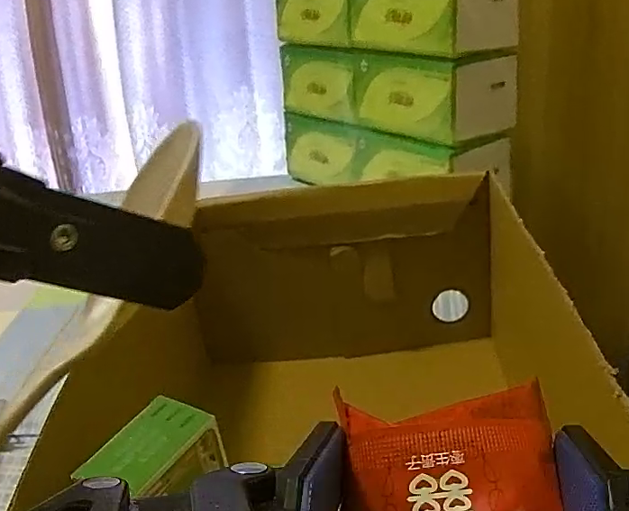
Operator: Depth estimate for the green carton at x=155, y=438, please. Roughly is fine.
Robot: 25cm
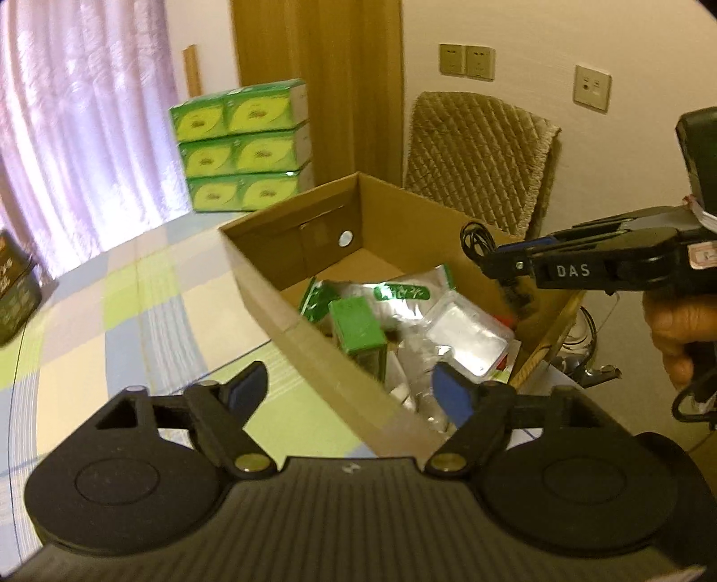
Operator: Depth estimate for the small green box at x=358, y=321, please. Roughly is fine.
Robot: 25cm
